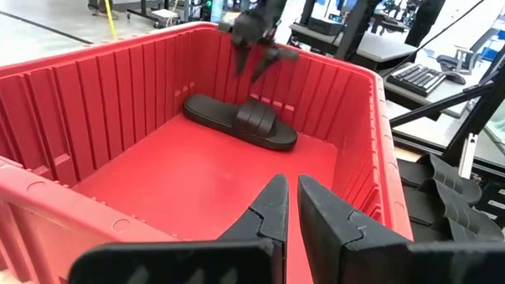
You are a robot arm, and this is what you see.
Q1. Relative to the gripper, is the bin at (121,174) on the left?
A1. Yes.

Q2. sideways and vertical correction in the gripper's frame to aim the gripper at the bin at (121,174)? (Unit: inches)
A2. Left: 10.2 inches / down: 6.3 inches.

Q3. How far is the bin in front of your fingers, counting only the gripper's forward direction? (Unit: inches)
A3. About 12.1 inches.

